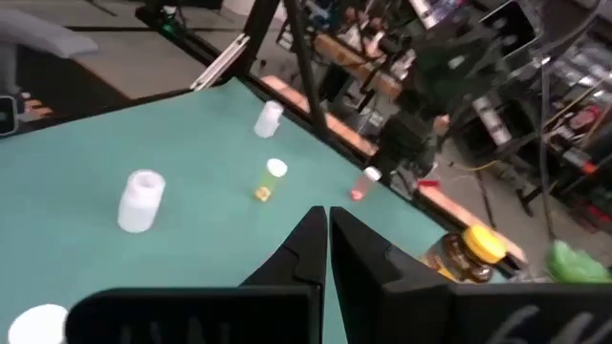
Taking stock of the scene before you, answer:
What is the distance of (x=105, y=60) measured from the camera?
2040 millimetres

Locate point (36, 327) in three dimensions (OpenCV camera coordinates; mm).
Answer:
(-148, 87, 172)

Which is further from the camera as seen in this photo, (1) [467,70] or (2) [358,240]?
(1) [467,70]

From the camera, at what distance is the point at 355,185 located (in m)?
0.563

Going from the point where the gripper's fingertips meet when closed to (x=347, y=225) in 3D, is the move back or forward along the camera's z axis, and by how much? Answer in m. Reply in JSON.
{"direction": "back", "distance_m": 0.021}

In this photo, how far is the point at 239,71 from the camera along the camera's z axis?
0.654 meters

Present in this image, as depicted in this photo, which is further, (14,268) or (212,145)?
(212,145)

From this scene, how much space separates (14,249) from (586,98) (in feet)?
14.785

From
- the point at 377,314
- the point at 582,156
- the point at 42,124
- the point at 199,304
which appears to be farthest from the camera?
the point at 582,156

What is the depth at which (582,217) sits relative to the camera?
3.722 m

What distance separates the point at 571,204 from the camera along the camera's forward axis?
3.683 metres

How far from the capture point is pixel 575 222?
12.539 ft

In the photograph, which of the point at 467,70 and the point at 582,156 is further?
the point at 582,156

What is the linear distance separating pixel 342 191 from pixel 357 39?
1.427 metres

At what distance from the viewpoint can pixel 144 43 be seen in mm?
2479

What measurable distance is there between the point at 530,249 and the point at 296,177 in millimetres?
3131

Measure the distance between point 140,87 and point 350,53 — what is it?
1.358m

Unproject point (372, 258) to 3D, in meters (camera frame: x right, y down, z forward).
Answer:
(0.015, 0.019, 0.069)

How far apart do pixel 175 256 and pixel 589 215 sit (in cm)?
482.8

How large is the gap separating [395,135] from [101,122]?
454 millimetres

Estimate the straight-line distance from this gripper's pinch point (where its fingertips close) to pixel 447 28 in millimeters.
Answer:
209

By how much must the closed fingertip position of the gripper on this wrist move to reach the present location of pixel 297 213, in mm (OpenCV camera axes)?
(-19, 43, 342)

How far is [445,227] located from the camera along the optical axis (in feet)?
2.021

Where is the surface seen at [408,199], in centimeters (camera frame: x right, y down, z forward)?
(20.9, 5.6, 62.2)

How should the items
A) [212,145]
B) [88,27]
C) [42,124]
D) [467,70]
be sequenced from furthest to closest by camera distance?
[88,27] → [212,145] → [42,124] → [467,70]

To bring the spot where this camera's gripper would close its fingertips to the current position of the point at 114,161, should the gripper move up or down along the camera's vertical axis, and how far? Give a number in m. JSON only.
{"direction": "up", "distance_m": 0.031}

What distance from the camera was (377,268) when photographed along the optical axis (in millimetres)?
65
